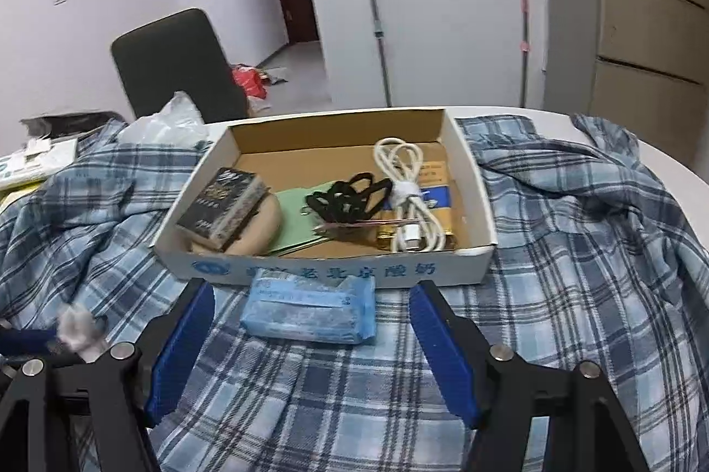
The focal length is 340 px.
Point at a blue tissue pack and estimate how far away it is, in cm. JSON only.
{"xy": [310, 309], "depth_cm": 18.5}
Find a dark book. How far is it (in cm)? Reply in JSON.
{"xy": [225, 208], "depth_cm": 24.1}
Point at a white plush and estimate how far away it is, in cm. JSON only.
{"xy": [78, 326], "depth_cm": 15.2}
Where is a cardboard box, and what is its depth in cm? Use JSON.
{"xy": [338, 268], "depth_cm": 20.6}
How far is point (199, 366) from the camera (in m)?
0.20
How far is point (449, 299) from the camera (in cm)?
20.1
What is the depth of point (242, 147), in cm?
38.0
